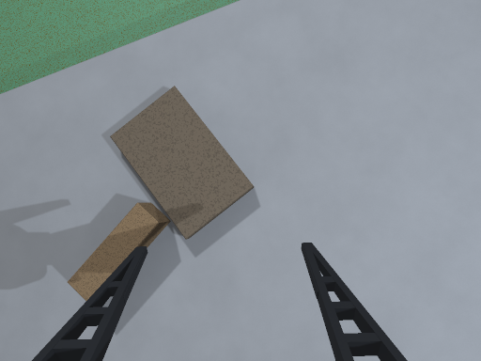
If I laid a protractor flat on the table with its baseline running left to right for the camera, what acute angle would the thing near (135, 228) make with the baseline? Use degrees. 49 deg
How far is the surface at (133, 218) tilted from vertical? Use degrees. 90 deg
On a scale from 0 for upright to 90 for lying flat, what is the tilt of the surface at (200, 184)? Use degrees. 90 deg
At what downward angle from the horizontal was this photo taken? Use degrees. 84 deg
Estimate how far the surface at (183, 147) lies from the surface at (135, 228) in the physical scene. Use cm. 7.8 cm
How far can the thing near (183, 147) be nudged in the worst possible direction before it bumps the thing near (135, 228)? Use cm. 0.5 cm
